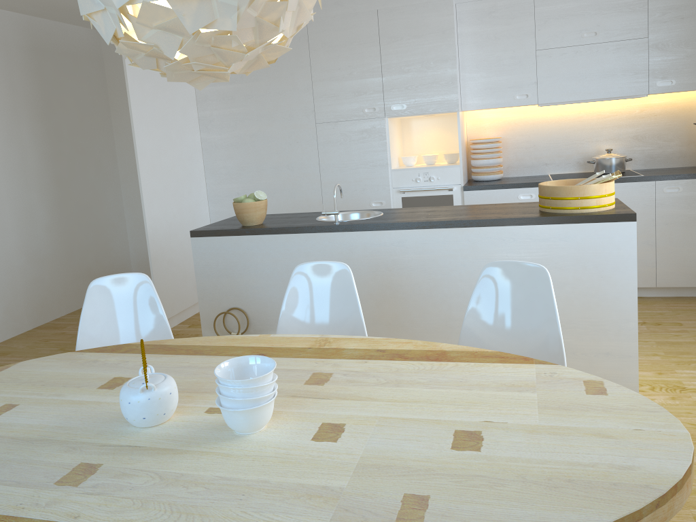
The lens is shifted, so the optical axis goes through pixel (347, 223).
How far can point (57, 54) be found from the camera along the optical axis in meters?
5.62

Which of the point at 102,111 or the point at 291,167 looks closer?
the point at 291,167

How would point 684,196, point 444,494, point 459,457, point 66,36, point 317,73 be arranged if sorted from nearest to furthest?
point 444,494, point 459,457, point 684,196, point 317,73, point 66,36

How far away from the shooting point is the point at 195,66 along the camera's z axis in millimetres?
1429

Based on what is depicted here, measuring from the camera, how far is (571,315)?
3.02 meters

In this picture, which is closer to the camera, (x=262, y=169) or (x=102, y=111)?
(x=262, y=169)

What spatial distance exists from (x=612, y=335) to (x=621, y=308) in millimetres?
146

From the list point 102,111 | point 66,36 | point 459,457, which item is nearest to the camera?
point 459,457

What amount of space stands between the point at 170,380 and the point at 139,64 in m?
0.81

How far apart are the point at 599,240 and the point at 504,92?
87.4 inches

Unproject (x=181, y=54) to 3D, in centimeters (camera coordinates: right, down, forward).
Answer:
(-39, -40, 142)

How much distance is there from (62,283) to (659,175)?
16.9ft

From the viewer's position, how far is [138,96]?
14.9 ft

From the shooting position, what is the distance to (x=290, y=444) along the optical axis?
1401 mm

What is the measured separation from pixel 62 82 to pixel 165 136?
5.15ft

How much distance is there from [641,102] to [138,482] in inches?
192

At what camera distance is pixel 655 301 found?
4547mm

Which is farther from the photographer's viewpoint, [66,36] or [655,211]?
[66,36]

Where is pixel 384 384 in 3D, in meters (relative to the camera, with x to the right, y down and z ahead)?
(0.10, 0.45, 1.69)

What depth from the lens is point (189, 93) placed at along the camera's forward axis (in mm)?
5251

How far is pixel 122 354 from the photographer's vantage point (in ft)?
6.98

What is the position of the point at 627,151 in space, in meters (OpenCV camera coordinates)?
(2.33, -0.60, 5.01)

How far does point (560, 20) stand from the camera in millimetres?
4634
